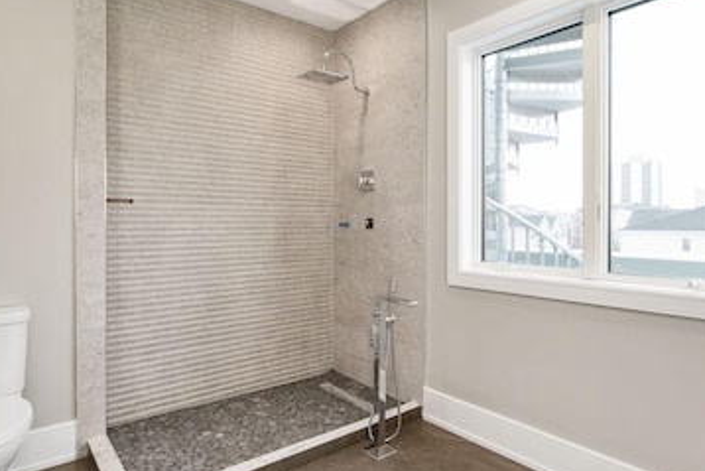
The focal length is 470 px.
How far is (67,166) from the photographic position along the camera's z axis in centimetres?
245

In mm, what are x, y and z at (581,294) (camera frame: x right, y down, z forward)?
(1041, 263, 2029)

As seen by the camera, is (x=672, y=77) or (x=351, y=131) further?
(x=351, y=131)

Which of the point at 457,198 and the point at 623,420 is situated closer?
the point at 623,420

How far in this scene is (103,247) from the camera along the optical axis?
2.55m

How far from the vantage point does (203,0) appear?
298 centimetres

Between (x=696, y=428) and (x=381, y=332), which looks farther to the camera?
(x=381, y=332)

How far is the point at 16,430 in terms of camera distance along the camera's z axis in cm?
183

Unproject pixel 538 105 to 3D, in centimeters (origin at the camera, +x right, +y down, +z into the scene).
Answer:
(100, -69, 239)

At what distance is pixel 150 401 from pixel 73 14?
84.4 inches

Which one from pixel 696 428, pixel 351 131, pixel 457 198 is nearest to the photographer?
pixel 696 428

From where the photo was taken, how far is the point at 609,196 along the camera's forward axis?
2063 millimetres

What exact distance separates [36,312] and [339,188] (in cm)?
195

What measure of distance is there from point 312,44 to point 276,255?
1.57 metres

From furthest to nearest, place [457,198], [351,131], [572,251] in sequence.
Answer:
[351,131], [457,198], [572,251]

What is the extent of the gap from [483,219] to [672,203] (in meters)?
1.00

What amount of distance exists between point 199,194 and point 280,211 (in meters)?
0.56

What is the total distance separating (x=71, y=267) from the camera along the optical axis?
249 cm

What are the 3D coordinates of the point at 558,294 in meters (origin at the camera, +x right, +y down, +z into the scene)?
(0.97, 0.27, 2.12)

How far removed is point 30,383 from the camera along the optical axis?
2401mm

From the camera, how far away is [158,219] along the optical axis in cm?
289

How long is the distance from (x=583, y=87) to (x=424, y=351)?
170cm

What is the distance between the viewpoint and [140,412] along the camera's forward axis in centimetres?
284
